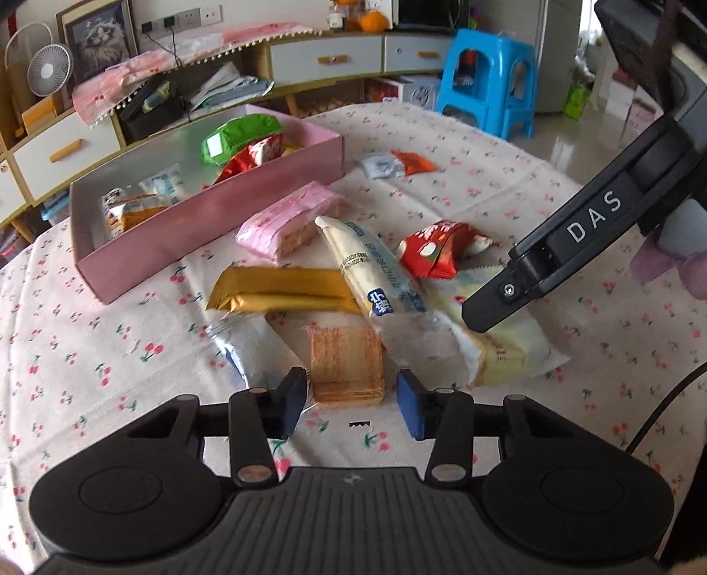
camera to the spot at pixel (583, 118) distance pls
about 163.0 cm
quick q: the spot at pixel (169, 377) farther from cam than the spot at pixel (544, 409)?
yes
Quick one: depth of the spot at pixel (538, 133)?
about 128.8 cm
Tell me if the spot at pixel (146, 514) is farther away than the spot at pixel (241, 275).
no
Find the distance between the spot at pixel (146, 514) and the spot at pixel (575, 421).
about 19.6 cm
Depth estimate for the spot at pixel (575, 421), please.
about 14.5 cm
